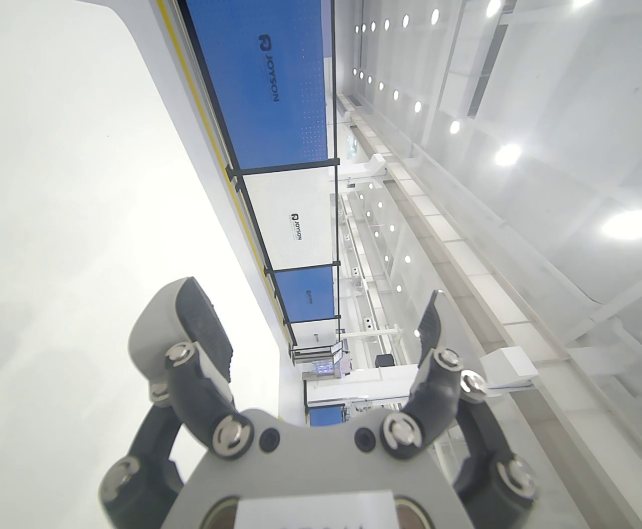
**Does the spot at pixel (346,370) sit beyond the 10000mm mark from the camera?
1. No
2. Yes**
1

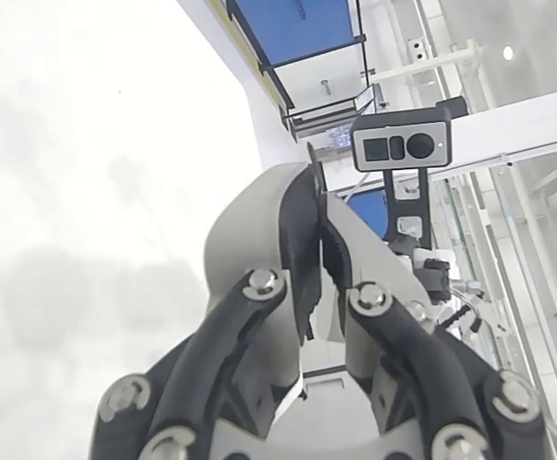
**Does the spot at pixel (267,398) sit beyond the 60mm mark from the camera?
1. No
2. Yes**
2

